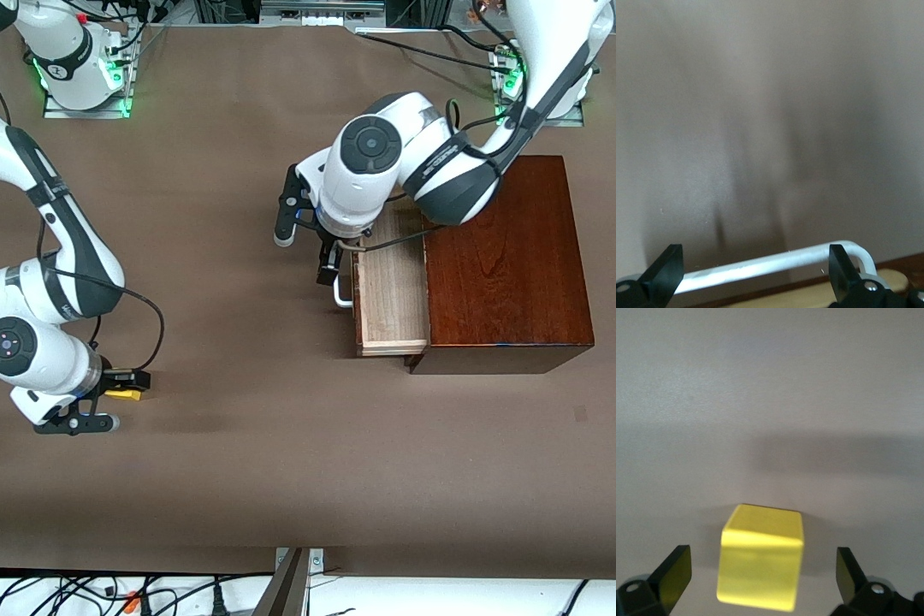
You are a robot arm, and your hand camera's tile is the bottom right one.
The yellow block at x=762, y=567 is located 14 mm from the end effector's fingertips.
